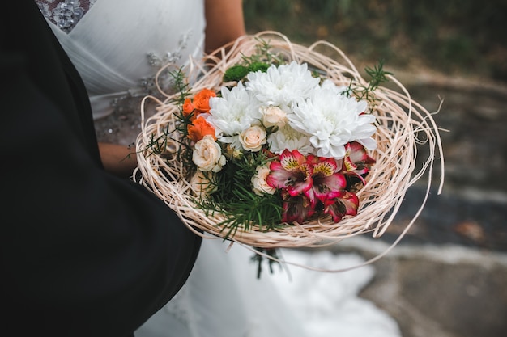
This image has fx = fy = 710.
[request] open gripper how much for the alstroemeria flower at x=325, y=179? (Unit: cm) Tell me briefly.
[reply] Measured across, the alstroemeria flower at x=325, y=179 comes to 4.6 centimeters.
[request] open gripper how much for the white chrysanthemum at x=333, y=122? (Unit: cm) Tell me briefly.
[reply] Measured across, the white chrysanthemum at x=333, y=122 comes to 9.0 centimeters.
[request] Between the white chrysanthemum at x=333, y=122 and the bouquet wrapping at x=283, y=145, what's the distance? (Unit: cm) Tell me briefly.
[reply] Between the white chrysanthemum at x=333, y=122 and the bouquet wrapping at x=283, y=145, the distance is 6.6 centimeters.
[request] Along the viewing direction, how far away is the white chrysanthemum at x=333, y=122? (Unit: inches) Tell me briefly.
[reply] Measured from the camera, the white chrysanthemum at x=333, y=122 is 30.5 inches away.
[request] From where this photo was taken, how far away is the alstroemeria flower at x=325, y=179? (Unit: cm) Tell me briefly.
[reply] From the lens, the alstroemeria flower at x=325, y=179 is about 77.5 centimeters away.
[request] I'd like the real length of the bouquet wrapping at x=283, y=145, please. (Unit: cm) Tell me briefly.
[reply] Measured end to end, the bouquet wrapping at x=283, y=145 is approximately 34.5 centimeters.
